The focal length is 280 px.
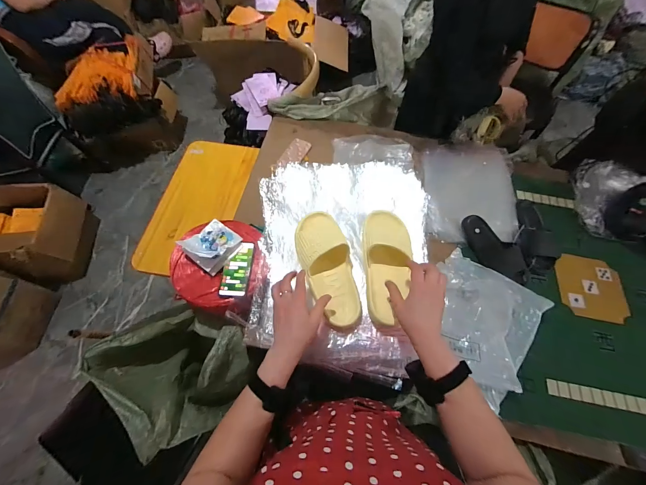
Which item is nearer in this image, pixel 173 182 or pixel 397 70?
pixel 173 182

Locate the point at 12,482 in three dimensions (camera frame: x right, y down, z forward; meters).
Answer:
(-1.431, 1.106, 1.286)

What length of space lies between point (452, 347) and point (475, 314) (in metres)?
0.130

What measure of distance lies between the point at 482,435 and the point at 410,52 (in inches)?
93.05

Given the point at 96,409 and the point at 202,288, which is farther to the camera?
the point at 96,409

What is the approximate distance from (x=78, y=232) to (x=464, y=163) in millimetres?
2067

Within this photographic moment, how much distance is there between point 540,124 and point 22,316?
11.280 feet

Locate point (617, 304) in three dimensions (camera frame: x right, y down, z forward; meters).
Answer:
(1.002, 0.211, 0.952)

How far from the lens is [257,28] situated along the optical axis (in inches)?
82.41

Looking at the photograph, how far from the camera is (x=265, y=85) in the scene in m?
1.473

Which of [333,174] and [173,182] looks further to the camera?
[173,182]

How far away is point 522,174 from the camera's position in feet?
4.493

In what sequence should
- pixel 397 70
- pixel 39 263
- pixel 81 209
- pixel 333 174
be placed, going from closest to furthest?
pixel 333 174 → pixel 39 263 → pixel 81 209 → pixel 397 70

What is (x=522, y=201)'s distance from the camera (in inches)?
44.09

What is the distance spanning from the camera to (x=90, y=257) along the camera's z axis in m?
1.724

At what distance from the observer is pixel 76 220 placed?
162.2cm

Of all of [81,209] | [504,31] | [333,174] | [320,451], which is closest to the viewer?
[320,451]

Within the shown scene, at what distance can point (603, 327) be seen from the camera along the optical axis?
1.096 meters

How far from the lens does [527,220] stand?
3.452ft

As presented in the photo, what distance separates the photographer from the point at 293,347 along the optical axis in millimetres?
464

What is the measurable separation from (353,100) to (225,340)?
43.98 inches

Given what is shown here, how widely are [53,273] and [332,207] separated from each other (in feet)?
5.425

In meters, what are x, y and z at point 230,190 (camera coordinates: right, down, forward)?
(-0.360, -0.204, 1.092)
